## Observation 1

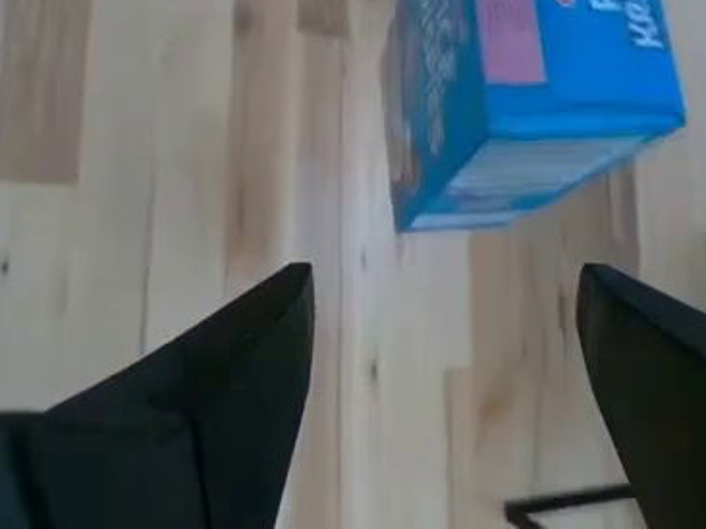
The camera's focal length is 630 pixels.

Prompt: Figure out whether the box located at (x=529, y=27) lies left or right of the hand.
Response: Right, judging by the image.

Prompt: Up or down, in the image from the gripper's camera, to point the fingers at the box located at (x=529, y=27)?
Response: It's up.

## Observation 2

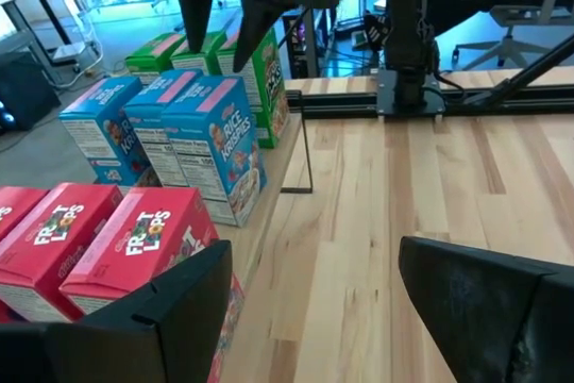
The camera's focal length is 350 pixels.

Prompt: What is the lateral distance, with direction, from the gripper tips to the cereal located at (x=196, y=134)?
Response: It's 78 millimetres left.

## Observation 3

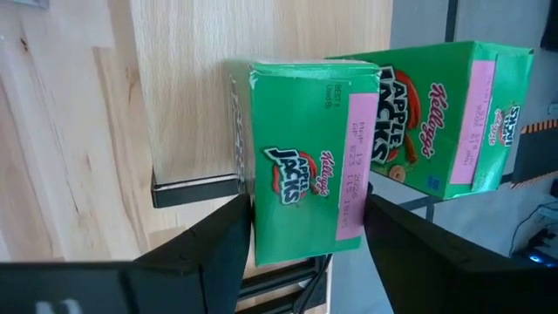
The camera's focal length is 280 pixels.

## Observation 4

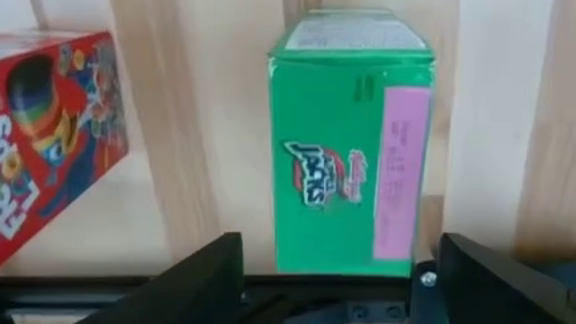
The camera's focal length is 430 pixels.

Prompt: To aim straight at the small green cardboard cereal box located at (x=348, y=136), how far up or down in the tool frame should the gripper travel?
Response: It's 25 millimetres up.

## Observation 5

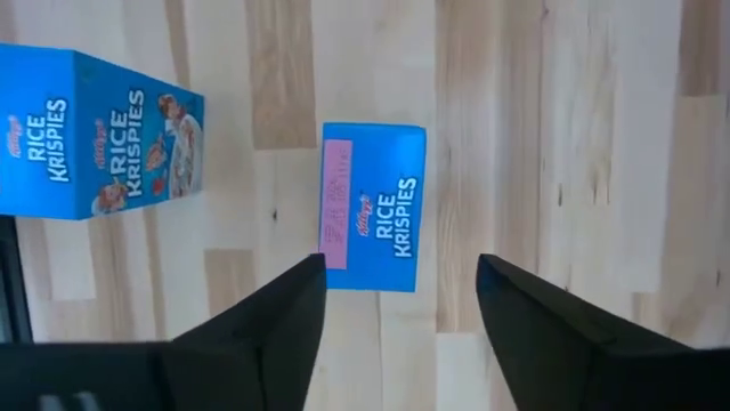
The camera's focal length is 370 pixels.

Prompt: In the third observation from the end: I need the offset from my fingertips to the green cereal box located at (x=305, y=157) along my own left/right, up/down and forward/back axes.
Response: Move the gripper 3 millimetres left, 24 millimetres up and 10 millimetres back.

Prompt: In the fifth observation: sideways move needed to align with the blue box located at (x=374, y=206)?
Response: About 9 millimetres left, I think.

